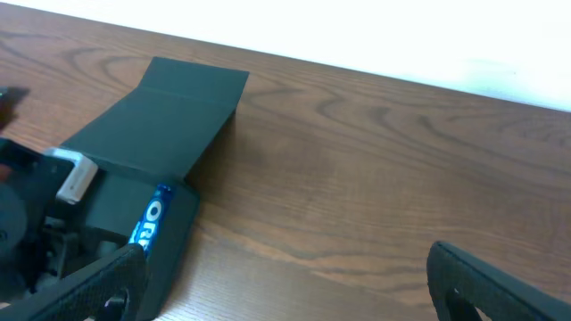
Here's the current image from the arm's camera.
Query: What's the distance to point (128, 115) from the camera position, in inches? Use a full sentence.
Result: Point (128, 115) lies at roughly 19.0 inches from the camera.
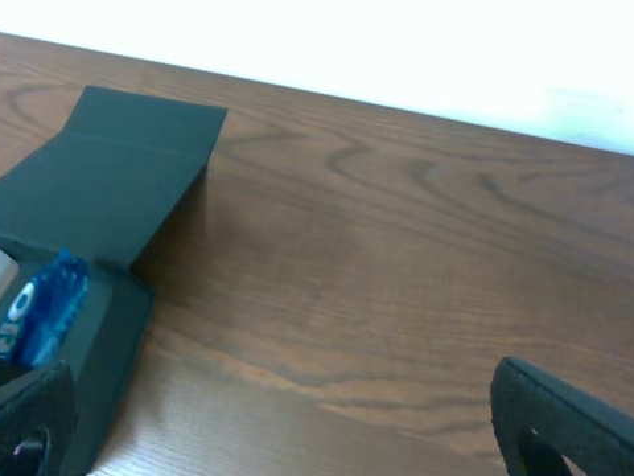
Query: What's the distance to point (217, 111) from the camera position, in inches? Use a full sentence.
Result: Point (217, 111) lies at roughly 20.7 inches from the camera.
